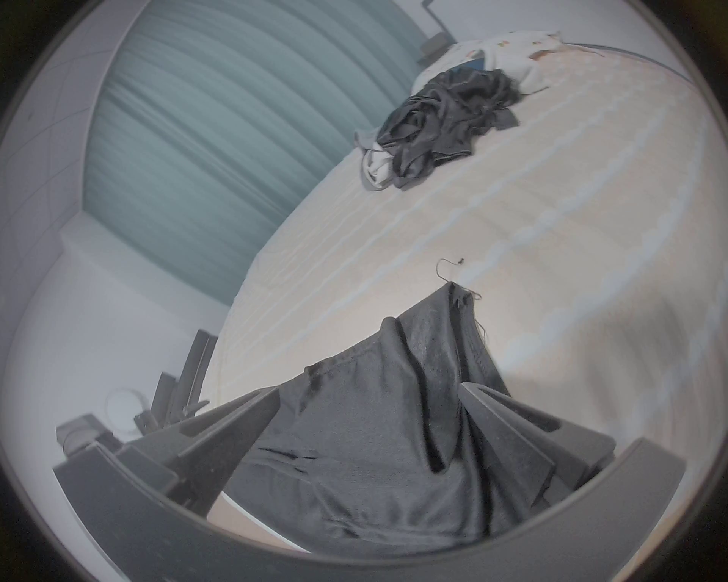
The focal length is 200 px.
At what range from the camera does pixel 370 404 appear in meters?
0.16

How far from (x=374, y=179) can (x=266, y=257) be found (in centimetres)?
87.3

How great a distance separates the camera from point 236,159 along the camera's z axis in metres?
1.21

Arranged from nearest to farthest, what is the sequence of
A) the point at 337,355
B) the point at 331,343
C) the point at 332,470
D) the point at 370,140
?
the point at 332,470
the point at 337,355
the point at 331,343
the point at 370,140

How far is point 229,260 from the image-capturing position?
1.88 metres

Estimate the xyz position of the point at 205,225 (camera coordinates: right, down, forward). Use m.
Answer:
(-1.553, -0.654, 1.539)

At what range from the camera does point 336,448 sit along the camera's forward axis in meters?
0.15

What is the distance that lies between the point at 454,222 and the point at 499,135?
0.19m

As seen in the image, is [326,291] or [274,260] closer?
[326,291]

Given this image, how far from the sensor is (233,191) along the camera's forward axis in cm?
138.7

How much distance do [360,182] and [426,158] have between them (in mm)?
276

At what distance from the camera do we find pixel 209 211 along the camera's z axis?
4.777 ft

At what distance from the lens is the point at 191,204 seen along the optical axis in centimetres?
136.1

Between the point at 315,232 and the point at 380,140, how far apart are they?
31.3 centimetres

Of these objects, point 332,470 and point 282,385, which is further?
point 282,385

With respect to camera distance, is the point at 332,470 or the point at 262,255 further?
the point at 262,255

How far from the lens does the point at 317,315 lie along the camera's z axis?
0.31m

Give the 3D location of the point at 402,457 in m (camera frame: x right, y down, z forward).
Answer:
(0.027, 0.115, 0.111)

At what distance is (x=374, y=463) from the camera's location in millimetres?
120

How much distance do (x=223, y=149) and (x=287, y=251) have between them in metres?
1.36

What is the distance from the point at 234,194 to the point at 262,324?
1570 millimetres

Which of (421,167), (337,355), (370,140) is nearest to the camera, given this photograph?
(337,355)

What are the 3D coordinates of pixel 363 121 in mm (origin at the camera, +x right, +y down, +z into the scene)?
(-3, -1222, 1130)
